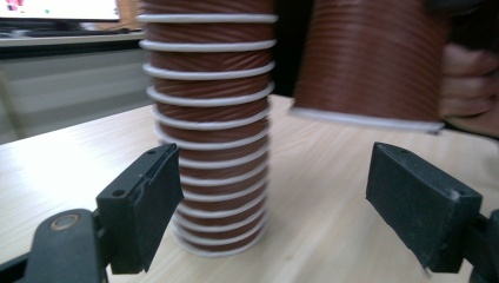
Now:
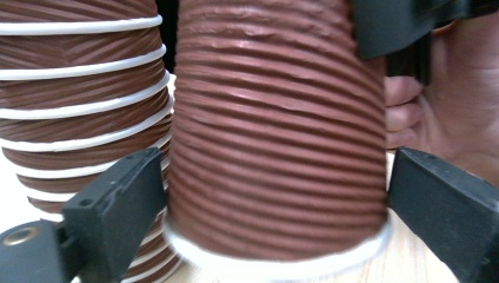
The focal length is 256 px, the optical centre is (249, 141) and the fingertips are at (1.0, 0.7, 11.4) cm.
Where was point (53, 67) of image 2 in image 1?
[214, 72]
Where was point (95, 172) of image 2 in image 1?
[221, 148]
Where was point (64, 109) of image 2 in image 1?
[212, 100]
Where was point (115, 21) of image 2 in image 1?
[254, 43]
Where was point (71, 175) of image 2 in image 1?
[206, 148]
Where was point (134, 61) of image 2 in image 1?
[257, 71]
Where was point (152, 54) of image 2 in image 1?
[266, 67]
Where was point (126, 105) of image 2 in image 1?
[247, 102]
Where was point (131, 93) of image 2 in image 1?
[251, 93]
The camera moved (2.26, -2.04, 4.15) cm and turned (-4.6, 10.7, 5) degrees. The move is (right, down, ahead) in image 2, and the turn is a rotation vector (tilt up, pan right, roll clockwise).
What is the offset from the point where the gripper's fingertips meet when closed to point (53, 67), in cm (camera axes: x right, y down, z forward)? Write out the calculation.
Match in image 1: (214, 72)
Lens distortion: small
With the camera's turn undone = (214, 72) rotated by (4.6, -10.7, -5) degrees = (154, 51)
Disparity in x = 154 - 53 = 101 px
Pixels from centre = 154 - 249 = -95 px
Depth = (focal length × move right - pixels from centre × move ahead) / disparity = (256 × 2.26 - (-95) × 4.15) / 101 = (578.56 - (-394.25)) / 101 = 972.81 / 101 = 9.6 cm
Right of the camera = (x - centre x) × depth / focal length = (53 - 249) × 9.6 / 256 = -7.3 cm
Down from the camera = (y - centre y) × depth / focal length = (67 - 141) × 9.6 / 256 = -2.8 cm
Offset = (right, down, depth) - fingertips = (-7.3, -2.8, 9.6) - (1.0, 0.7, 11.4) = (-8.3, -3.5, -1.8) cm
Between the fingers? no
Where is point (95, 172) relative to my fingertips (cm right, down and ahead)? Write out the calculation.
Match in image 1: (221, 148)
Lens distortion: small
With the camera's turn undone = (221, 148) rotated by (4.6, -10.7, -5) degrees = (171, 132)
Disparity in x = 171 - 95 = 76 px
Pixels from centre = 171 - 249 = -78 px
Depth = (focal length × move right - pixels from centre × move ahead) / disparity = (256 × 2.26 - (-78) × 4.15) / 76 = (578.56 - (-323.7)) / 76 = 902.26 / 76 = 11.9 cm
Right of the camera = (x - centre x) × depth / focal length = (95 - 249) × 11.9 / 256 = -7.2 cm
Down from the camera = (y - centre y) × depth / focal length = (172 - 141) × 11.9 / 256 = 1.4 cm
Offset = (right, down, depth) - fingertips = (-7.2, 1.4, 11.9) - (1.0, 0.7, 11.4) = (-8.2, 0.7, 0.5) cm
Between the fingers? no
